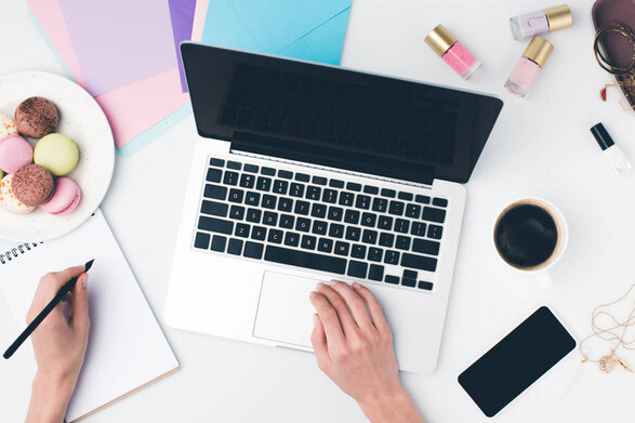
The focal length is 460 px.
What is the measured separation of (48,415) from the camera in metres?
0.76

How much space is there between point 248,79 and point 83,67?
37 cm

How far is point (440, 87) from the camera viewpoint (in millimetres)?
603

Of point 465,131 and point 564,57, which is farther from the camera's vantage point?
point 564,57

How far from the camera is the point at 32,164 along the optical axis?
0.76 metres

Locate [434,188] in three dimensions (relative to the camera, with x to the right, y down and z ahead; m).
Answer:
(0.20, -0.04, 0.79)

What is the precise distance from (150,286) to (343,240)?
345 millimetres

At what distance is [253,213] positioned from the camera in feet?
2.52

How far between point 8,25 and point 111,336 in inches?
23.1

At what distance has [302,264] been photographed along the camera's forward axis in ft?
2.53

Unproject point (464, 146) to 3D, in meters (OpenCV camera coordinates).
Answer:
(0.23, -0.10, 0.72)

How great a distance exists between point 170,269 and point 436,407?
1.71ft

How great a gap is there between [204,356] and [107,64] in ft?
1.79

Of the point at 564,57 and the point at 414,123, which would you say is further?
the point at 564,57

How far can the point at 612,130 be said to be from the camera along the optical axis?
0.82 meters

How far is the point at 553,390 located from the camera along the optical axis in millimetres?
798

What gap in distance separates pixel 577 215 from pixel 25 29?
104 cm

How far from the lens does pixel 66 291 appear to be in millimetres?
762

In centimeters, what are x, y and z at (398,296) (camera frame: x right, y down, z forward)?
(14, 14, 78)

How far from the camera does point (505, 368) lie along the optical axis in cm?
79
